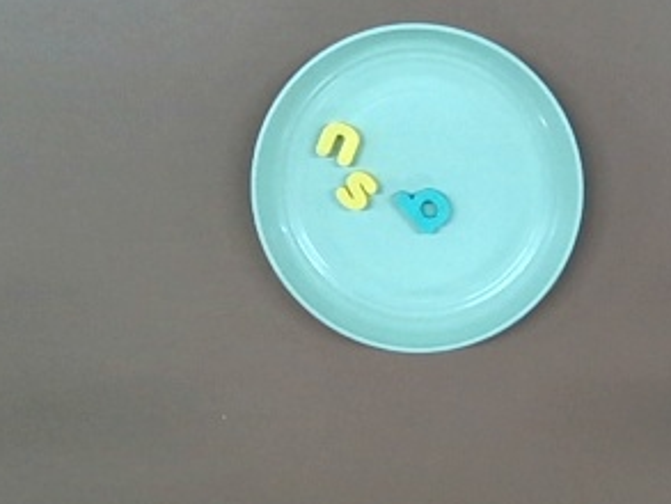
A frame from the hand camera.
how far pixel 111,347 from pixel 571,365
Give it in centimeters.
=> 30.1 centimeters
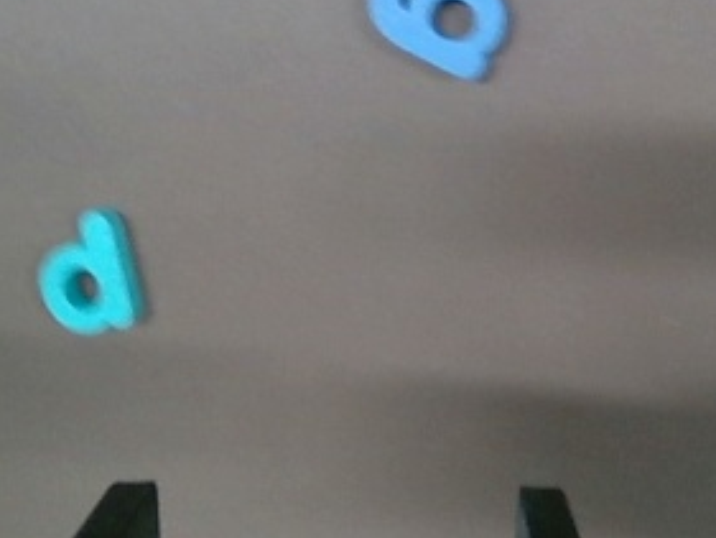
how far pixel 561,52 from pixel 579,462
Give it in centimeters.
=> 10.9 centimeters
